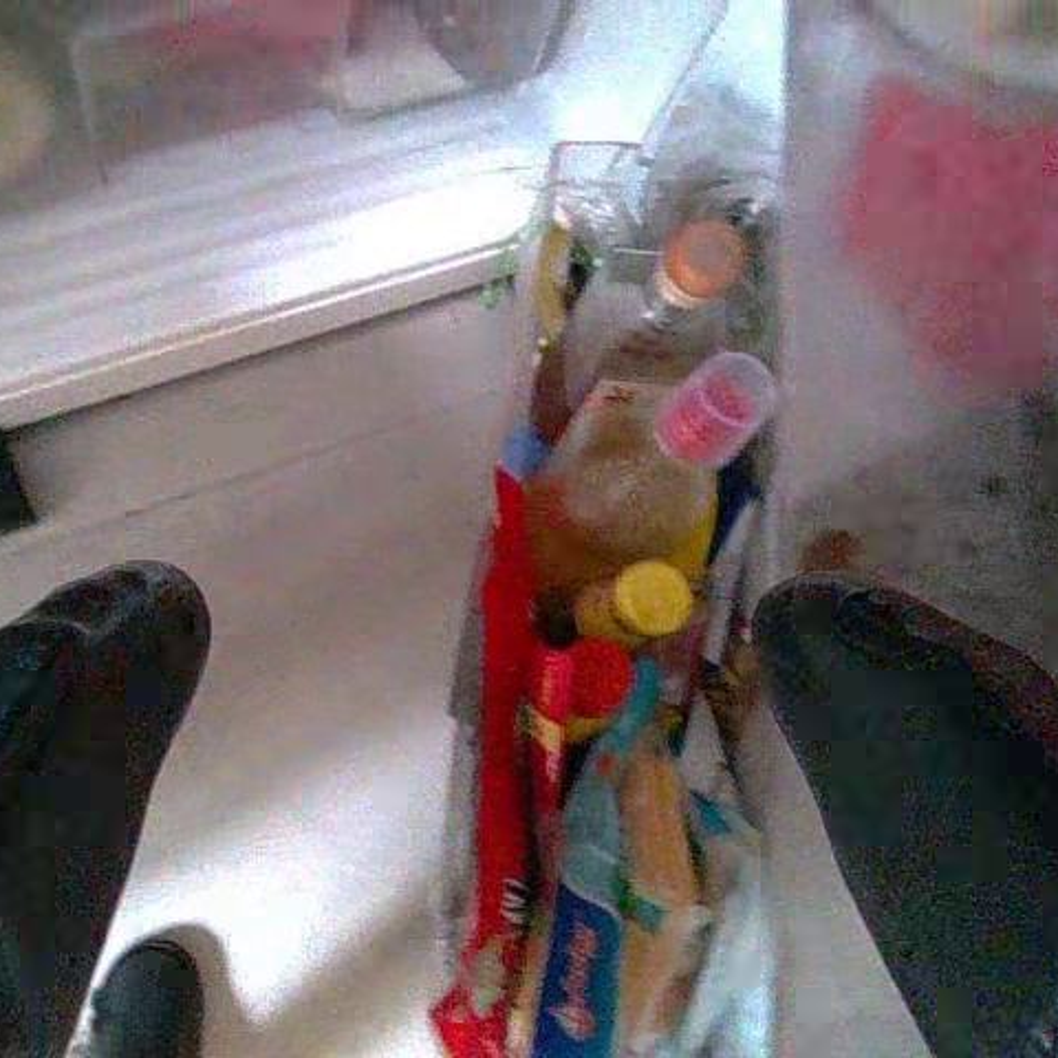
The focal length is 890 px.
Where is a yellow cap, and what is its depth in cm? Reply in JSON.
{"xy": [651, 594], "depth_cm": 33.0}
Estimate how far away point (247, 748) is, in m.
0.613
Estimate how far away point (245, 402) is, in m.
0.663
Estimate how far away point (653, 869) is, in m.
0.329
